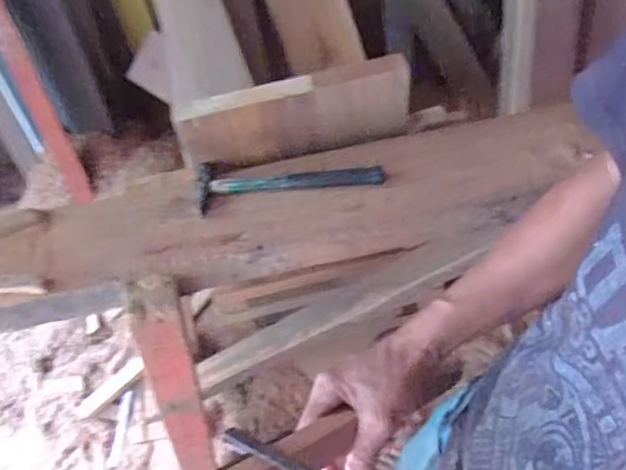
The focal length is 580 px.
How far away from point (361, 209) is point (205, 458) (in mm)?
582

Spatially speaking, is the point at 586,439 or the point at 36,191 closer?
the point at 586,439

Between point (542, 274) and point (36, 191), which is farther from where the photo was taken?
point (36, 191)

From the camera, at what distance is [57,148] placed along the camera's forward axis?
1433 mm

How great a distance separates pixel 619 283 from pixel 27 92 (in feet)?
4.551

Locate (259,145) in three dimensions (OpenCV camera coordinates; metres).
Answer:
(-0.075, -0.125, 0.805)

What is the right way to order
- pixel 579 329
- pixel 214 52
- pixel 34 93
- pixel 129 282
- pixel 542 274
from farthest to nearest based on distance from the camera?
pixel 214 52 → pixel 34 93 → pixel 129 282 → pixel 542 274 → pixel 579 329

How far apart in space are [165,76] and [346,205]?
0.944m

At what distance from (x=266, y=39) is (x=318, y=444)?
1.507 m

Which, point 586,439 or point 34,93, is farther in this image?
point 34,93

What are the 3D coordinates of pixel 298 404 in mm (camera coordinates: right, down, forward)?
(-32, 380, 1302)

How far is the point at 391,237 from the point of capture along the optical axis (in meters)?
0.774

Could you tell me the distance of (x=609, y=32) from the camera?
1180 mm

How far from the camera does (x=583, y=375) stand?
0.292 meters

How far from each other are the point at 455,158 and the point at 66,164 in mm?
1042

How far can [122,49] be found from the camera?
1443 millimetres

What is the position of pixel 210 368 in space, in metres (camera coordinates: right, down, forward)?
(-0.196, 0.256, 1.114)

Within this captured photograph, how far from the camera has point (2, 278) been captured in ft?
2.372

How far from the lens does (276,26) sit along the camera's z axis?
1720 mm

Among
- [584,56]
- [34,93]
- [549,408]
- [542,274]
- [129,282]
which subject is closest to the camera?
[549,408]

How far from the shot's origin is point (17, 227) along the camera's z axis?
79.3 centimetres

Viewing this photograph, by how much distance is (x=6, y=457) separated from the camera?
4.232 ft

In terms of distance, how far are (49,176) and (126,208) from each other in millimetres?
824
